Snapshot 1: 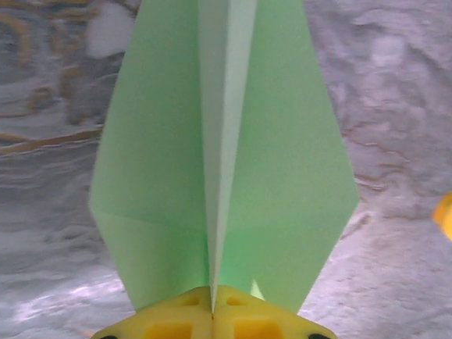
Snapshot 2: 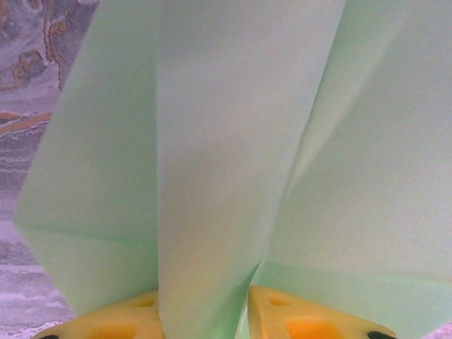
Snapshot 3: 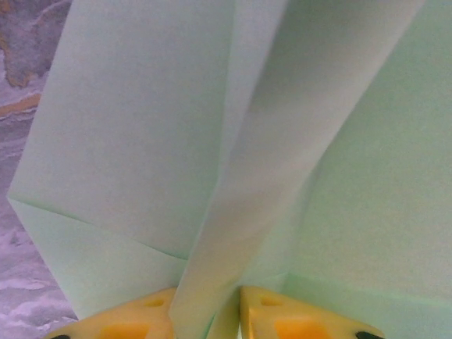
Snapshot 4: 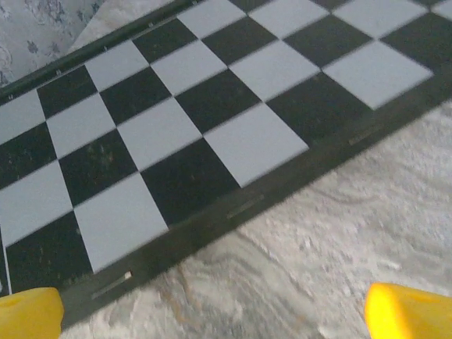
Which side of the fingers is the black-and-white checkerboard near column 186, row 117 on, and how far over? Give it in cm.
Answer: Left 1.4 cm
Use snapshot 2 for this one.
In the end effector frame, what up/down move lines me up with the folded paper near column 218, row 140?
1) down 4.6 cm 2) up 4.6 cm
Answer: 2) up 4.6 cm
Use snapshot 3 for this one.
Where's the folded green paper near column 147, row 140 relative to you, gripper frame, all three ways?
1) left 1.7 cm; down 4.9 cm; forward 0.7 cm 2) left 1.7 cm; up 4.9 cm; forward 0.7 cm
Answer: 2) left 1.7 cm; up 4.9 cm; forward 0.7 cm
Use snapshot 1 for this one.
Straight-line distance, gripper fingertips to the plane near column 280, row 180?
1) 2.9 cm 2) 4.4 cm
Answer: 2) 4.4 cm
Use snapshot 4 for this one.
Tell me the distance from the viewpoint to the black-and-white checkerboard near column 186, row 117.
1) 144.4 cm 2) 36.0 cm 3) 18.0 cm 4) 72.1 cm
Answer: 3) 18.0 cm
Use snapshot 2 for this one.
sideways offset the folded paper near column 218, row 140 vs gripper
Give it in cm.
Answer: Right 0.2 cm
